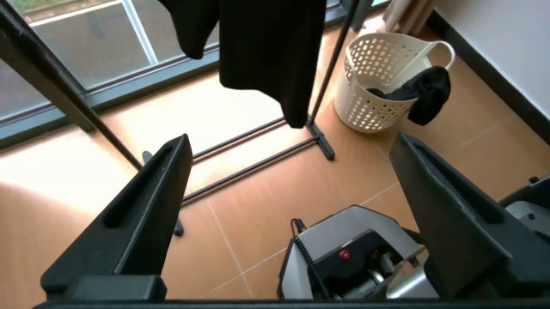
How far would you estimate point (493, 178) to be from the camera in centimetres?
129.3

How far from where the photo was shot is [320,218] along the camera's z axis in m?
1.136

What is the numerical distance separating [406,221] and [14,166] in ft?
5.210

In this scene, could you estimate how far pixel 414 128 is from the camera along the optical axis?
4.413ft

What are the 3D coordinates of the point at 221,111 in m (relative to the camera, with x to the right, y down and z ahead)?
(-0.227, -0.193, 1.244)

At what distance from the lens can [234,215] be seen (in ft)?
3.617

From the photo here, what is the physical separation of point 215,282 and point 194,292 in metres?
0.078

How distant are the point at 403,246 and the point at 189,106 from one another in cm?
100.5

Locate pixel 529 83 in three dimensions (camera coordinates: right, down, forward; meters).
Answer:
(1.217, -0.336, 1.313)

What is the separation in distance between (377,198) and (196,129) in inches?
32.63

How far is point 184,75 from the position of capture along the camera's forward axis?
1243mm

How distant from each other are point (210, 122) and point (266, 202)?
422mm

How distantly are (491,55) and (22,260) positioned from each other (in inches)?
86.84

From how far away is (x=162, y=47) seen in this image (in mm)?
1187

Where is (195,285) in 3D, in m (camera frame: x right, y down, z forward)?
(-0.279, 0.474, 1.009)

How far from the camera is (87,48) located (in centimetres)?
100.4

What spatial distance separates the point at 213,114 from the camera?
4.049 feet

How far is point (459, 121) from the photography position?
138.5 centimetres
